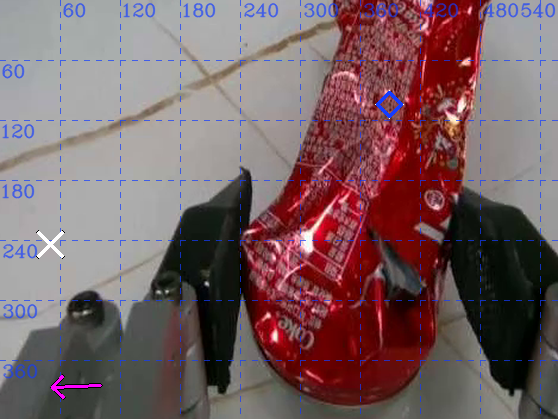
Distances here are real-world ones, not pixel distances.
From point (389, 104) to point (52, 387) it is 10cm.
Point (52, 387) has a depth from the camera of 7cm.
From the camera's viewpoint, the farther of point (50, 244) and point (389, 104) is point (50, 244).
